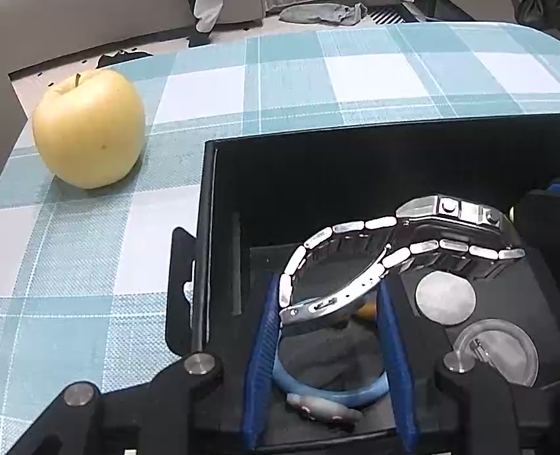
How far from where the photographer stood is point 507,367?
0.150 meters

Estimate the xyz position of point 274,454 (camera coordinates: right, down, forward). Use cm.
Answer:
(-0.3, 5.6, 8.8)

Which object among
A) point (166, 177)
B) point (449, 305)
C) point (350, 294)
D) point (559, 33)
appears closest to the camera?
point (350, 294)

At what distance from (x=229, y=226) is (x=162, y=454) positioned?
12.0 cm

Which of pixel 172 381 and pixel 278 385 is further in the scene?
pixel 278 385

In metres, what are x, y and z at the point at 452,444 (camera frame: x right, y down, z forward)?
(0.032, 0.044, 0.067)

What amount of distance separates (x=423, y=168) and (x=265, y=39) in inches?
10.56

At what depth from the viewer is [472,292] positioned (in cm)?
17.8

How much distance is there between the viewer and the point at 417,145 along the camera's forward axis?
0.540 feet

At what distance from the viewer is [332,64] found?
0.331 metres

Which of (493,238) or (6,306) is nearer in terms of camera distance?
(493,238)

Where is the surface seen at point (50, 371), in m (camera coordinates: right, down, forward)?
(-0.118, 0.075, 0.175)

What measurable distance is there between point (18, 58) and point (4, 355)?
1.387 metres

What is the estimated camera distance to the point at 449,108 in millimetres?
279

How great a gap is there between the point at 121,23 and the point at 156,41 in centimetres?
13.7

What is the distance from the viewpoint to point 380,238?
12.5 centimetres

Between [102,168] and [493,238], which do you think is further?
[102,168]

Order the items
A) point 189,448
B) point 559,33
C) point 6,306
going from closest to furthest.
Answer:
point 189,448 < point 6,306 < point 559,33

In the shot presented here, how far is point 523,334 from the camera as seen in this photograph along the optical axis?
15.8 cm

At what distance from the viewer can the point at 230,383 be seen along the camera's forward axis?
8.1 centimetres

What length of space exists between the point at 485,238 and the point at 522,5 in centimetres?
72.3

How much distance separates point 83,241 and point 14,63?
1.364m

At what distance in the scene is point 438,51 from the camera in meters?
0.339
